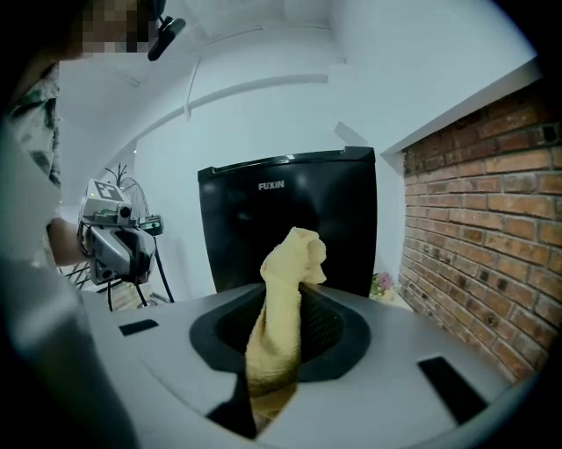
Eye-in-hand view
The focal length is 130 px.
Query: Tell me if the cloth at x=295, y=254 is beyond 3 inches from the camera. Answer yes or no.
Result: yes
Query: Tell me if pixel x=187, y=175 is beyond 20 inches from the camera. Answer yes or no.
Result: yes
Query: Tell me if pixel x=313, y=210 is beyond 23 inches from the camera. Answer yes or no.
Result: no
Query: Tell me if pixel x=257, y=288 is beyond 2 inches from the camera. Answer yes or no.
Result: yes
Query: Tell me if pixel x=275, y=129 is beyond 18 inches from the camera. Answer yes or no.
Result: yes
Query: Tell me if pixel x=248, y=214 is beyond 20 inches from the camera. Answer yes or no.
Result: no
